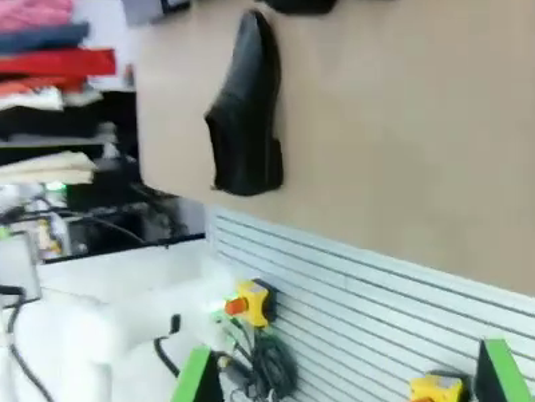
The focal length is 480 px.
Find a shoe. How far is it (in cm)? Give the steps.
Location: (240, 118)
Edges: (212, 104), (275, 103)
Apparent size = √((275 − 212)² + (104 − 103)²) = 63 px
Real size ≈ 9.1 cm
Depth = focal length × real size / apparent size = 480 × 9.1 / 63 = 69.3 cm
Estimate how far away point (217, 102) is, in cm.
64.6
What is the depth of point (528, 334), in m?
0.59
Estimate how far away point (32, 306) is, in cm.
111.4
